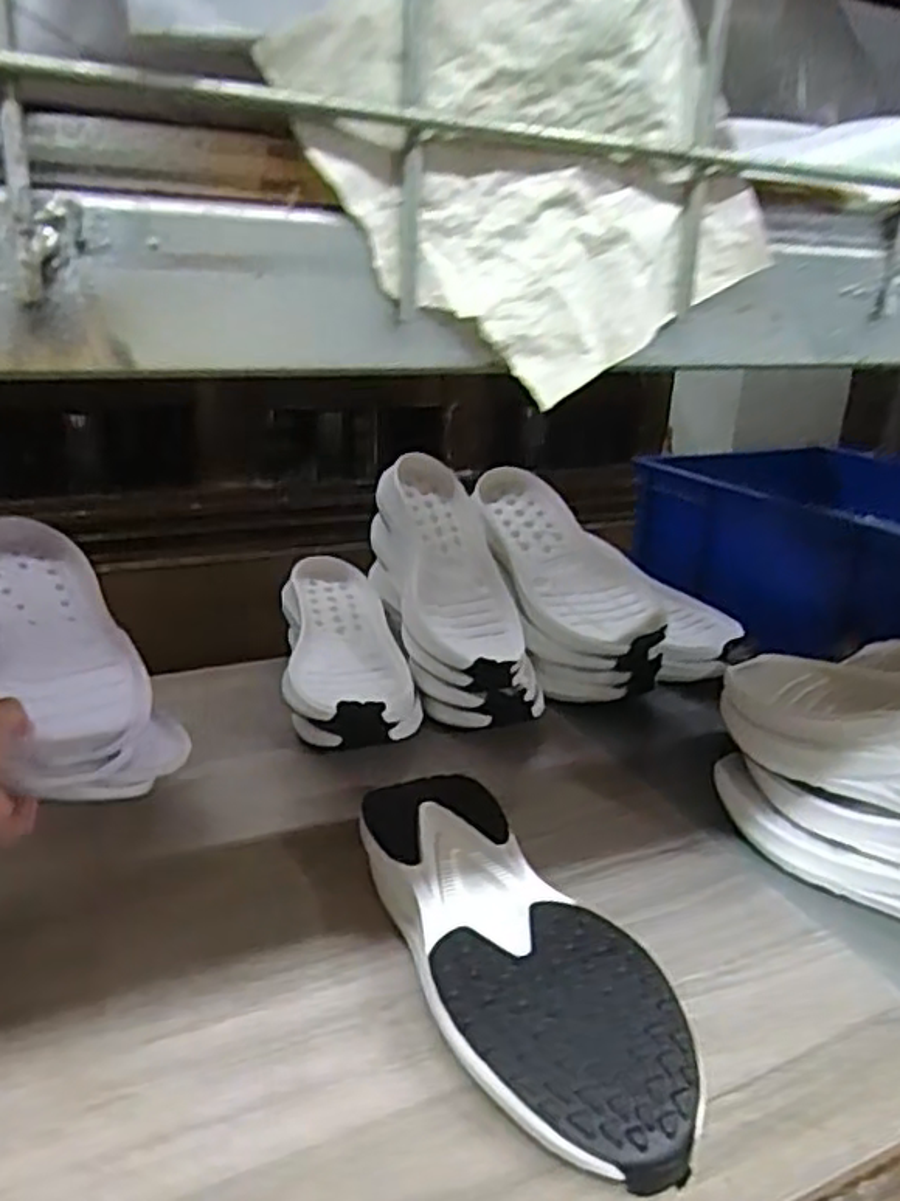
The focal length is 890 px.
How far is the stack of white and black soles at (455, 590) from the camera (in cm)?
83.7
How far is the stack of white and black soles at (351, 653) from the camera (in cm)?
80.5
